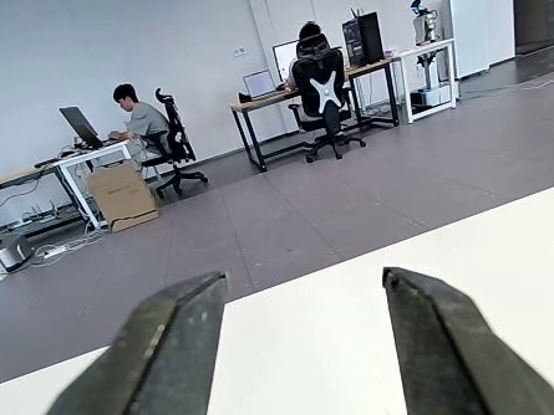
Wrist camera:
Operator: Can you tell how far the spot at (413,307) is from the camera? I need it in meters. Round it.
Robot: 0.08 meters
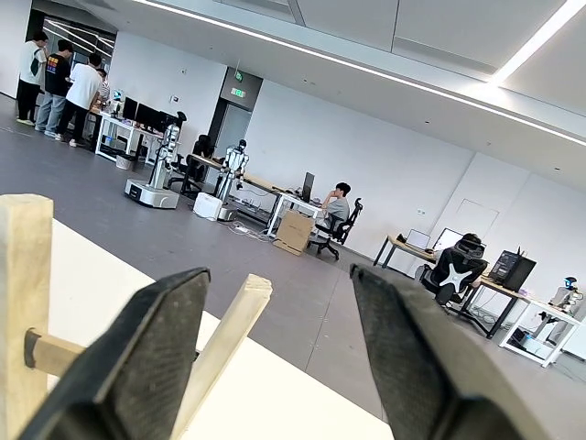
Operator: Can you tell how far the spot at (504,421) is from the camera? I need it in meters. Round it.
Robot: 0.05 meters
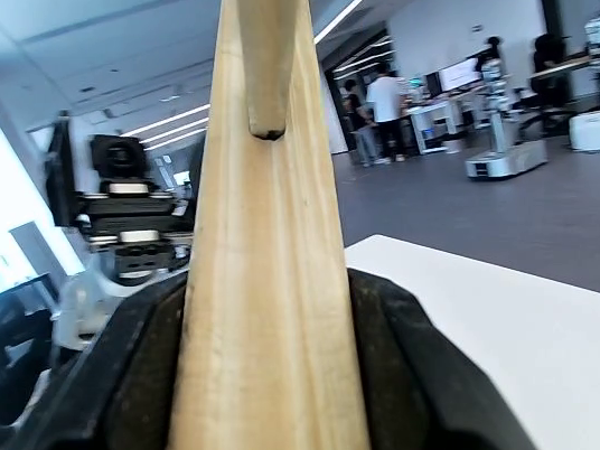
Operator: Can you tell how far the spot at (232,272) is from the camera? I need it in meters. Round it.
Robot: 0.08 meters
